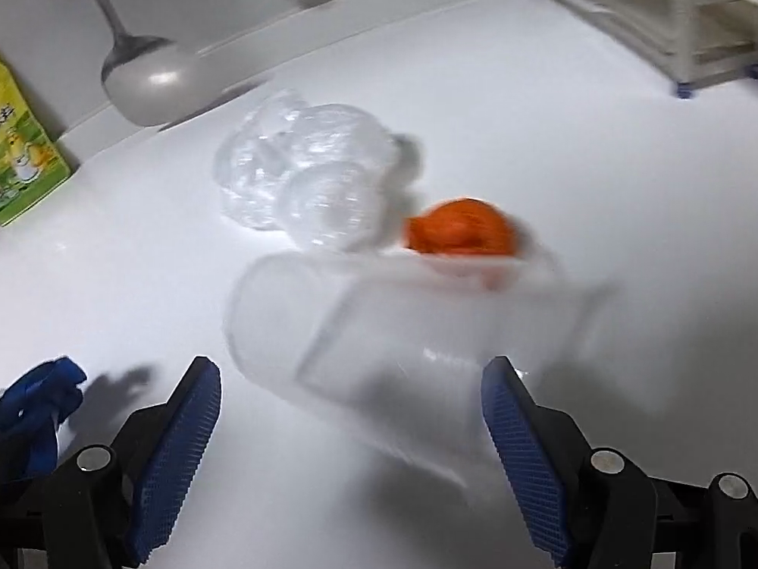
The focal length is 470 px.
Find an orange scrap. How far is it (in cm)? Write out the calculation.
Pixel: (459, 224)
Opposite edges: (405, 227), (512, 227)
Apparent span = 512 - 405 = 107 px
Actual span ≈ 4.1 cm
Depth = focal length × actual span / apparent span = 470 × 4.1 / 107 = 18.0 cm
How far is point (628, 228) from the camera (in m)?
0.17
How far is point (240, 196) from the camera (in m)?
0.24
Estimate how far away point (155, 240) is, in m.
0.28
